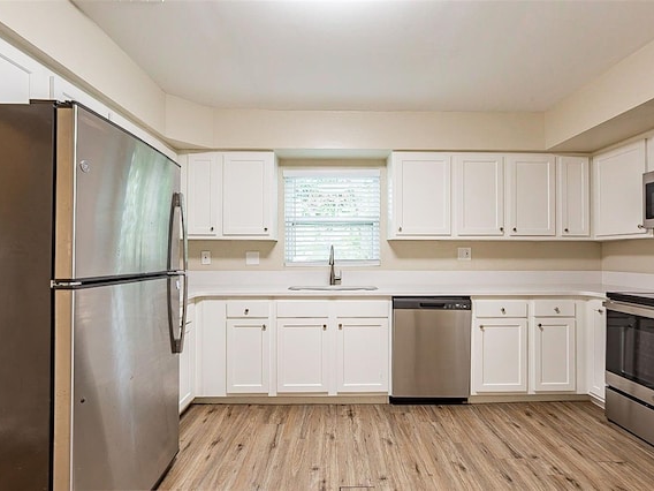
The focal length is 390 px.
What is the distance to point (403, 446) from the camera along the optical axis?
2.39 m

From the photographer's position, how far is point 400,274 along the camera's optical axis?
3.66 m

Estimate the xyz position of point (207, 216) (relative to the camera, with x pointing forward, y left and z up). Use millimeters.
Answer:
(3389, 1027, 255)

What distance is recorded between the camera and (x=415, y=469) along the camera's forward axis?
2.13 metres

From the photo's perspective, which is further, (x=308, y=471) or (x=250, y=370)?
(x=250, y=370)

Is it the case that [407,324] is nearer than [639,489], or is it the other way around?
[639,489]

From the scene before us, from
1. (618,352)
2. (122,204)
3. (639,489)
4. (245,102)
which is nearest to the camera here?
(122,204)

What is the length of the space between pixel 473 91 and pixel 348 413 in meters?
2.62

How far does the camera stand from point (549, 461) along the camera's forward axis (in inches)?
86.0

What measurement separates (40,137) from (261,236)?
7.04 ft

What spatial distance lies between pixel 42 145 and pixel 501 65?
8.29 feet

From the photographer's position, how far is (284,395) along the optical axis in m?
3.10

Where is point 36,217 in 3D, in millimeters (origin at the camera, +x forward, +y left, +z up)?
(1311, 955, 93)

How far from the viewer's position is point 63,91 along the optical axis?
1.97 m

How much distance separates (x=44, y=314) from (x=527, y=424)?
114 inches

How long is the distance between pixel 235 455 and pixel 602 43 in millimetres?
3238

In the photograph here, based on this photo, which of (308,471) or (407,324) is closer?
(308,471)

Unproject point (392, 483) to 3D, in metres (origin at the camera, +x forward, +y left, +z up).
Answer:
(2.01, -0.34, -1.24)

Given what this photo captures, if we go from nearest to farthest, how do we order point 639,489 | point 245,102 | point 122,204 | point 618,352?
point 122,204, point 639,489, point 618,352, point 245,102

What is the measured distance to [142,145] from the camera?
174cm

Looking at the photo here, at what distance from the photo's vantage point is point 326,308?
308 cm

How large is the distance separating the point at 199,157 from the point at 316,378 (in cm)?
211

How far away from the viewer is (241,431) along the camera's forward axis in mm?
2638
